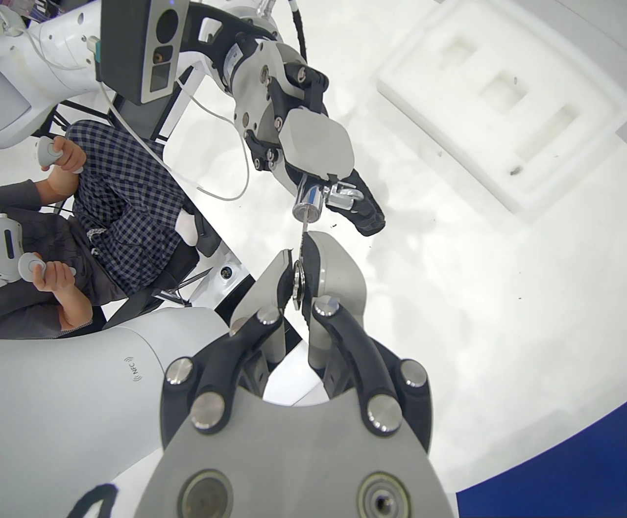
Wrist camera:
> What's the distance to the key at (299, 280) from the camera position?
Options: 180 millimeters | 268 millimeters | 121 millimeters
121 millimeters
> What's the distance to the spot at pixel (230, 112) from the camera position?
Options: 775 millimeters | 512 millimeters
512 millimeters
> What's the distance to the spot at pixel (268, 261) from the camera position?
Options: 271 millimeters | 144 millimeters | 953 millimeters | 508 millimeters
508 millimeters
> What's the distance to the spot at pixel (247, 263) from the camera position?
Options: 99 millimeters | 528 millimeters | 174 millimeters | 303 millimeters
528 millimeters
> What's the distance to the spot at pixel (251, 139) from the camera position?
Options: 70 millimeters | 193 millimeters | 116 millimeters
193 millimeters
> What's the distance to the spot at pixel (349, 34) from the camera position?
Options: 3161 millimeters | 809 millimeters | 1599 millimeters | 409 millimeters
409 millimeters
